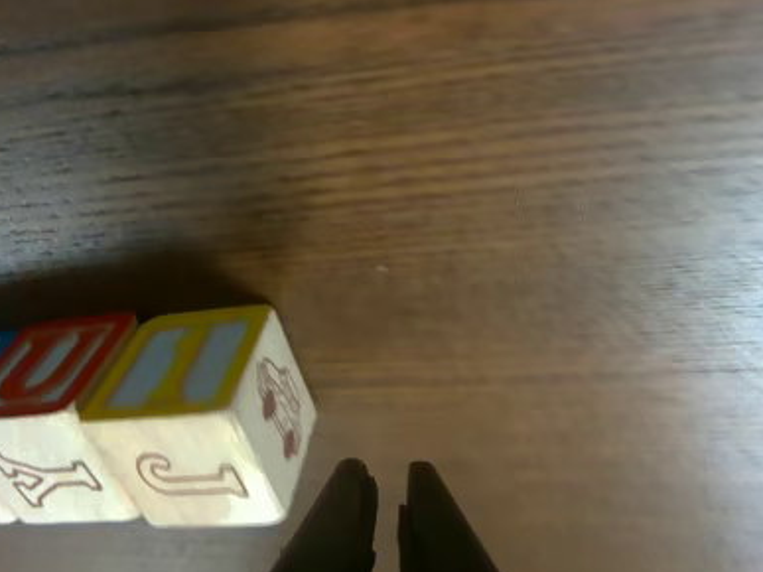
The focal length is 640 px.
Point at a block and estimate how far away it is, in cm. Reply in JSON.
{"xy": [198, 415], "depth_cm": 10.7}
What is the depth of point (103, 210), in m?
0.125
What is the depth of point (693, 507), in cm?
14.6
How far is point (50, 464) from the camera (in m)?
0.120
